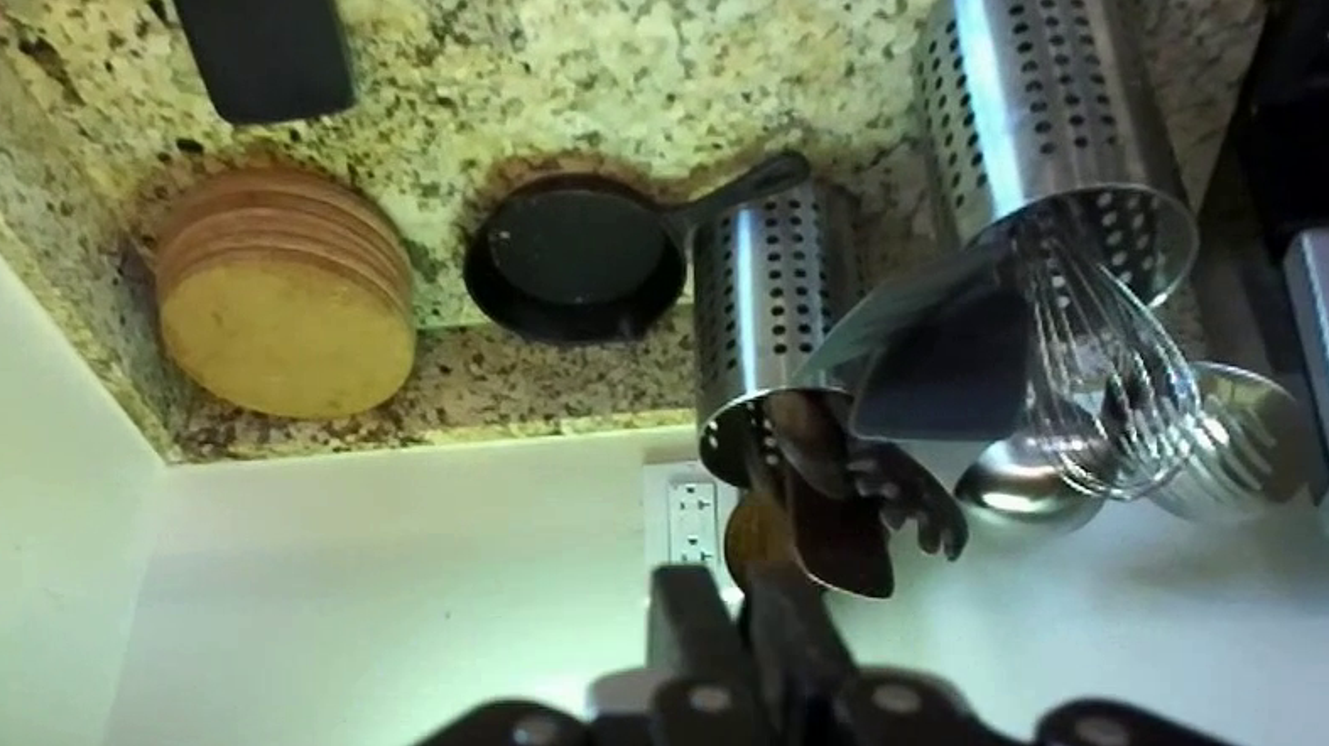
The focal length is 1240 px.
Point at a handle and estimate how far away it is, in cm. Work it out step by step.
Pixel: (782, 169)
Edge pixels: (668, 231), (804, 159)
Size in the image = sqrt((804 - 668)^2 + (231 - 159)^2) = 154 px
Physical size: about 9.8 cm
Depth = focal length * physical size / size in the image = 1240 * 9.8 / 154 = 78.9 cm
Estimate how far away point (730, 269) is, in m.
0.82
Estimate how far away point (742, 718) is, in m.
0.12
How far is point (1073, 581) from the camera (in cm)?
78.3
